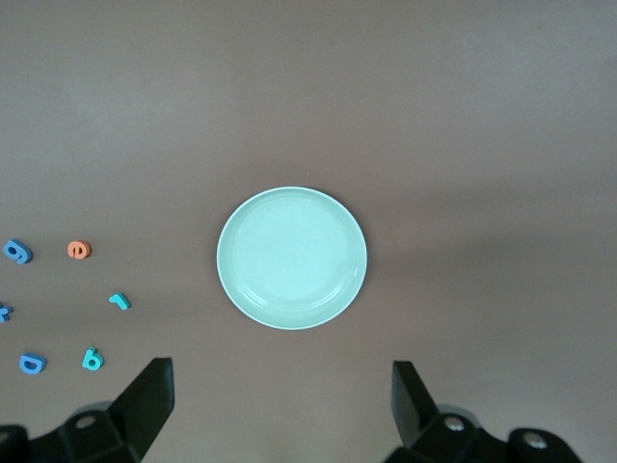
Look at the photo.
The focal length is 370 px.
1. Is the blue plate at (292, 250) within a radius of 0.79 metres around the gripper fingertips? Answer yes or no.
Yes
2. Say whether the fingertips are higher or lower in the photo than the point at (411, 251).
Lower
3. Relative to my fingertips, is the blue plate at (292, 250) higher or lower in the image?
Higher
